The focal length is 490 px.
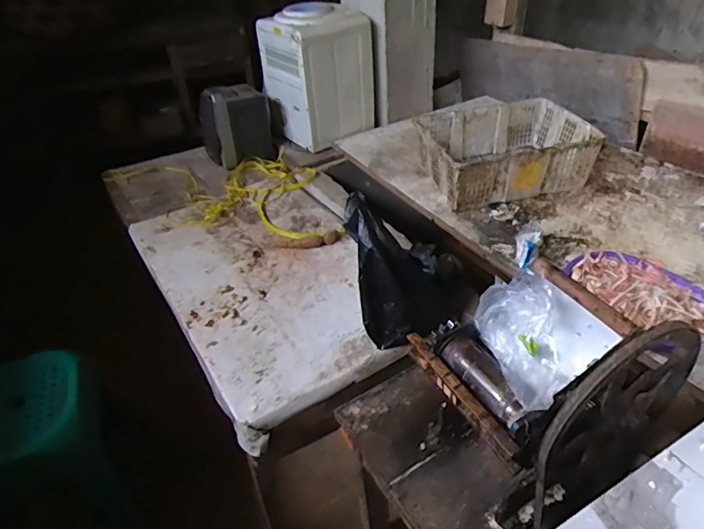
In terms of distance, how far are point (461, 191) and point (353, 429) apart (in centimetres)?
74.6

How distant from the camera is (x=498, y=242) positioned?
1.261 metres

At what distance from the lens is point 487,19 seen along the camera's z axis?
6.217 feet

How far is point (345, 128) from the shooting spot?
1825mm

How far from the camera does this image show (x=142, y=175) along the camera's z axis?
173.2cm

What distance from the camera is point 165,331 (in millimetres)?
1257

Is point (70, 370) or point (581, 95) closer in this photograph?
point (70, 370)

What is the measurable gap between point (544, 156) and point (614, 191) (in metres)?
0.270

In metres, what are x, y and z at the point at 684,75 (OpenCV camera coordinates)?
(0.974, -0.552, 1.422)

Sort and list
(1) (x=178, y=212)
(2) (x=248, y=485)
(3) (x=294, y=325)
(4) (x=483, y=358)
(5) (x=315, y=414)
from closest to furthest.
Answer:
(4) (x=483, y=358) < (5) (x=315, y=414) < (3) (x=294, y=325) < (2) (x=248, y=485) < (1) (x=178, y=212)

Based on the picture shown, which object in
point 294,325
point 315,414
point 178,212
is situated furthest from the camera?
point 178,212

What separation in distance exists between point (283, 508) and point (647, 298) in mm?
1082

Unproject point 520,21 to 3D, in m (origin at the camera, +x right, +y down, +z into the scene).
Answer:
(0.666, -0.960, 1.918)

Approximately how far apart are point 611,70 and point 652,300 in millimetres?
1000

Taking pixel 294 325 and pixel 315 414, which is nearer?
pixel 315 414

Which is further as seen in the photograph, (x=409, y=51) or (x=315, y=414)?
(x=409, y=51)

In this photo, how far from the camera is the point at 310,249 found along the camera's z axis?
1348 millimetres

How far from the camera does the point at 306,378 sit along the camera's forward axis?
3.283ft

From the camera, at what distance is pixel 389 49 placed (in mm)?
1751

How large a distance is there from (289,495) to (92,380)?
638 millimetres

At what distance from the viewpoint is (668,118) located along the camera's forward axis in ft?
4.924

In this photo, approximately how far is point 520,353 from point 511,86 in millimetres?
1579

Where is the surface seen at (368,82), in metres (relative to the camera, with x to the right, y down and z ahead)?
(0.062, -0.666, 1.778)
